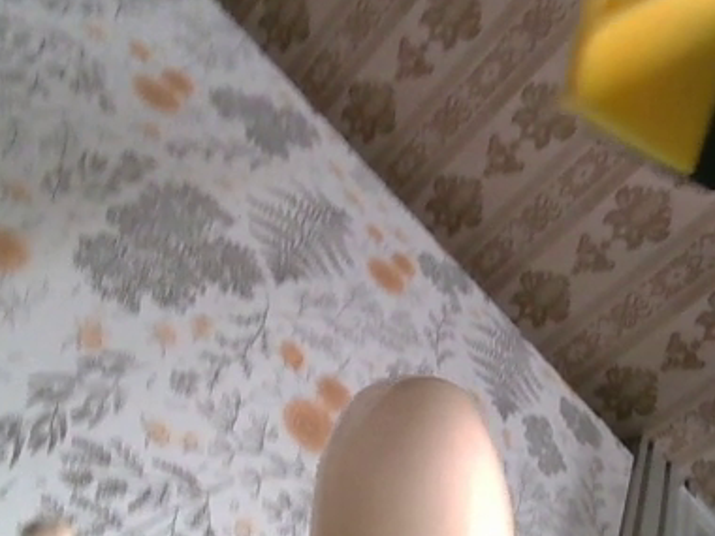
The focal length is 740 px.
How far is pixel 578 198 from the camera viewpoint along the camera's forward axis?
0.75 m

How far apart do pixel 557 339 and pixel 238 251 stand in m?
0.42

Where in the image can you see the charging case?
[413,516]

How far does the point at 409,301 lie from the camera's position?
0.65 m

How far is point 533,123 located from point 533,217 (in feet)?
0.32

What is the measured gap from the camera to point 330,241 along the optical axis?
627mm

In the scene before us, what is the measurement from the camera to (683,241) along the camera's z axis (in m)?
0.72

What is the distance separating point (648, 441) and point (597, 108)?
710 mm

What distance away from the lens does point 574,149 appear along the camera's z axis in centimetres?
74.4

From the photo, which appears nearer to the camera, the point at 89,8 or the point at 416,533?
the point at 416,533

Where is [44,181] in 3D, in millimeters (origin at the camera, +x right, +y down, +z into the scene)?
(-188, -51, 458)

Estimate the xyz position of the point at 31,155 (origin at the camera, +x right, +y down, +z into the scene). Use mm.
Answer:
(-199, -68, 467)

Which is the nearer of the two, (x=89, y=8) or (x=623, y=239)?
(x=89, y=8)

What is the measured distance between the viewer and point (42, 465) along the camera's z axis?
333 millimetres

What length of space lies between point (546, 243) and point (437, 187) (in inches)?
5.34

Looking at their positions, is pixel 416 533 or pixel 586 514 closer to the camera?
pixel 416 533

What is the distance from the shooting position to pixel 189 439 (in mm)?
394

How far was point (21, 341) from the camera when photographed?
1.219ft
